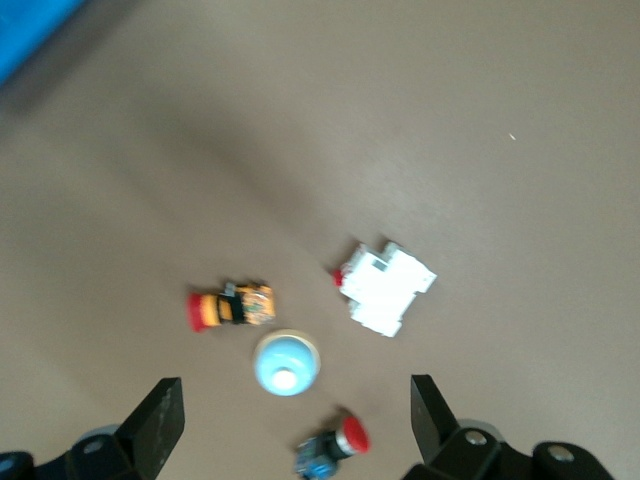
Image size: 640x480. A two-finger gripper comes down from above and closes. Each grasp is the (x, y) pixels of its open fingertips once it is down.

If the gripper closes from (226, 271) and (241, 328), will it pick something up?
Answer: Yes

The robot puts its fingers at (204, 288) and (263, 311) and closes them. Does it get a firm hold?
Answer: No

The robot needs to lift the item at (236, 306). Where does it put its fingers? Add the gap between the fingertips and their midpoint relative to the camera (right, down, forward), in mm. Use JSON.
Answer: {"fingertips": [[228, 271], [239, 327]], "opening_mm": 59, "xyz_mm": [-86, 57, 379]}

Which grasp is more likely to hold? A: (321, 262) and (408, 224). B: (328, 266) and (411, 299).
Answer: B

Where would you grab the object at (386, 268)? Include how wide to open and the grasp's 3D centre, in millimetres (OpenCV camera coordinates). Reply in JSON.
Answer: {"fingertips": [[332, 286], [418, 248]], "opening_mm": 90, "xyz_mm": [51, 25, 372]}

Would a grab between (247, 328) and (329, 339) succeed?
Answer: No

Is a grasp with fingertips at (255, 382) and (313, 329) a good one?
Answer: Yes

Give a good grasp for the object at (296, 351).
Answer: [[247, 353], [326, 363]]

